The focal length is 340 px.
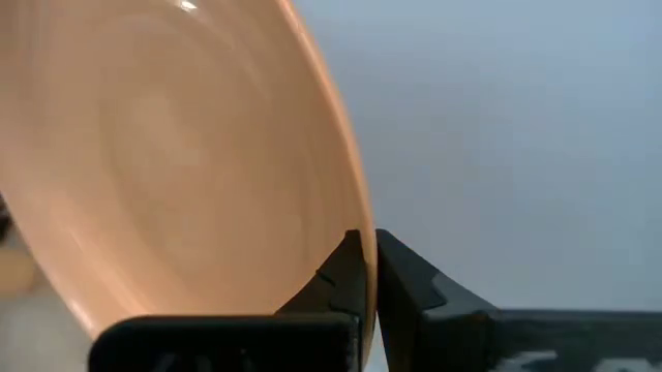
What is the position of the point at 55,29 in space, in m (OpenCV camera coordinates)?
(-0.125, -0.070, 0.147)

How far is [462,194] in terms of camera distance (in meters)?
0.245

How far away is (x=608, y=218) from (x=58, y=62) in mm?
317

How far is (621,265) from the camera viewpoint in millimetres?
206

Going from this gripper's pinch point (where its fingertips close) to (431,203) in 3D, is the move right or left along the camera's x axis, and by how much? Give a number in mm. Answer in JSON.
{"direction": "right", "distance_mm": 62}

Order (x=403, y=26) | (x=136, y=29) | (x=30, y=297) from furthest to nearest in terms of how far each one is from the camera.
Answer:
(x=30, y=297)
(x=403, y=26)
(x=136, y=29)

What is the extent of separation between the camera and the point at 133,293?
0.176 meters

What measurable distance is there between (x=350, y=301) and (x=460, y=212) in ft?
0.672

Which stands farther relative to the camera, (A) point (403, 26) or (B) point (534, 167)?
(A) point (403, 26)

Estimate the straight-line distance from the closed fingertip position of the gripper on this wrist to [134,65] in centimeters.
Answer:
12.9

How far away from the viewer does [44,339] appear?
417 millimetres

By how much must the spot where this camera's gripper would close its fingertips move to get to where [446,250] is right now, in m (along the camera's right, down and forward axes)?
(0.072, 0.029, 0.143)

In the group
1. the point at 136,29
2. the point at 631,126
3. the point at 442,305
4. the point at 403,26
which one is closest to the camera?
the point at 442,305

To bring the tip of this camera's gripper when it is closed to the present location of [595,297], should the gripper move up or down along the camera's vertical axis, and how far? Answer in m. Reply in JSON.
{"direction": "down", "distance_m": 0.052}

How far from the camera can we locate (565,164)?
0.220 m

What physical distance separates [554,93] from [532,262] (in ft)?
0.382

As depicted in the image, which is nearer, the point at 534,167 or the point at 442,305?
the point at 442,305

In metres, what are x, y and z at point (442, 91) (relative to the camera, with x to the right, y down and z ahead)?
(0.080, -0.072, 0.252)

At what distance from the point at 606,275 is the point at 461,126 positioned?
133 millimetres

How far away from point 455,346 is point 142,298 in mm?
179

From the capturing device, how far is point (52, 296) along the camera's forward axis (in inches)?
16.43

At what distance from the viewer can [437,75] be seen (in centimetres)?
25.4

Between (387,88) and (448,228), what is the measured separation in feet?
0.393

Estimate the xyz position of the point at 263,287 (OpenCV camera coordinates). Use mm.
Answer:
(-33, 46, 151)

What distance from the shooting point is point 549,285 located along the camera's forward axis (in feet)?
0.747

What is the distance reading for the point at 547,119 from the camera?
0.223 metres

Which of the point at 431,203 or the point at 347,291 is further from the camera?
the point at 431,203
